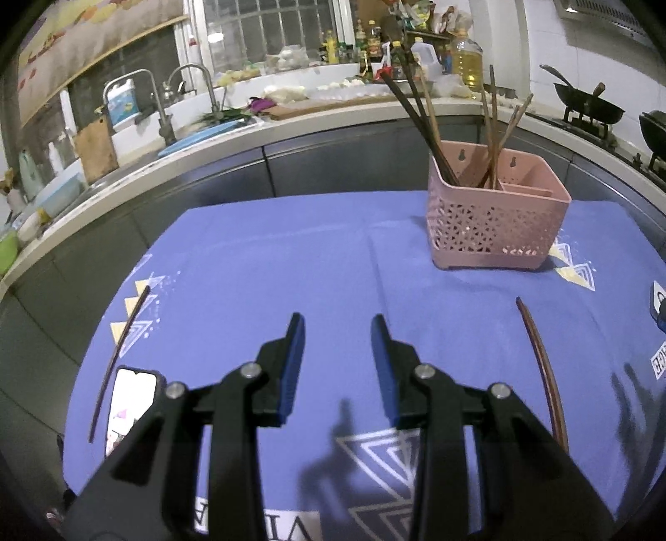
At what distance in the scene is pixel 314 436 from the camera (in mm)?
165

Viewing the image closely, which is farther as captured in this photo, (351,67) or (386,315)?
(351,67)

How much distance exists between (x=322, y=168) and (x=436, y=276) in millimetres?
471

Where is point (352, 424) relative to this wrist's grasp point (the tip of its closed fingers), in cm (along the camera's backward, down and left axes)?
(-4.0, 8.9, -1.2)

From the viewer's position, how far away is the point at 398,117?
2.028ft

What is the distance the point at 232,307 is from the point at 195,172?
0.42 m

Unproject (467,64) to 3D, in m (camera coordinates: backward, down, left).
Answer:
(-0.735, -0.842, -0.554)

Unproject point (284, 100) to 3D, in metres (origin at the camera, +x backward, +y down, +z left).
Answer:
(-0.816, -0.613, 0.199)

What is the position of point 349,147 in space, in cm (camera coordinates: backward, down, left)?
(-62.8, -30.3, -3.4)

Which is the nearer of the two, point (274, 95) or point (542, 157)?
point (542, 157)

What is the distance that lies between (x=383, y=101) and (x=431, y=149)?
547mm

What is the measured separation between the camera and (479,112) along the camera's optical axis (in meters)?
0.69

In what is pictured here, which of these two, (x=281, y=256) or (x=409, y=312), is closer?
(x=409, y=312)

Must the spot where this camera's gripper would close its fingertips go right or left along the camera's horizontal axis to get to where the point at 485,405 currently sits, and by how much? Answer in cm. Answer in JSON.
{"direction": "right", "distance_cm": 4.6}

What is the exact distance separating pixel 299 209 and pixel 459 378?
1.091 ft

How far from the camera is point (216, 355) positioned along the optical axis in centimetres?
22.3

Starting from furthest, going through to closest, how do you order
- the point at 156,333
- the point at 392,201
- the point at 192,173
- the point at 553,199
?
1. the point at 192,173
2. the point at 392,201
3. the point at 156,333
4. the point at 553,199

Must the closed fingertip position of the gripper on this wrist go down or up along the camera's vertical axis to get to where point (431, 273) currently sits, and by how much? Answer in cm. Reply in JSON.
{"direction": "up", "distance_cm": 2.3}

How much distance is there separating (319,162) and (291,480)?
0.64m

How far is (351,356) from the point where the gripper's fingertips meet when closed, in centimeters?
9.6

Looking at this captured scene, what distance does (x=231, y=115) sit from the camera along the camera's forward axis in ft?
2.53

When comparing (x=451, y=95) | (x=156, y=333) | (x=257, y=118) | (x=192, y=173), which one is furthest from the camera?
(x=451, y=95)

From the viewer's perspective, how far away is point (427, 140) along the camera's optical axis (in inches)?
9.38

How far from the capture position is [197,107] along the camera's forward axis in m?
0.79

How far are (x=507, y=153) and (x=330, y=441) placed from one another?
1.185 ft

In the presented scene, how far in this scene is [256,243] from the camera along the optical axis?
350mm

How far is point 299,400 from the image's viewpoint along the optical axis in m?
0.19
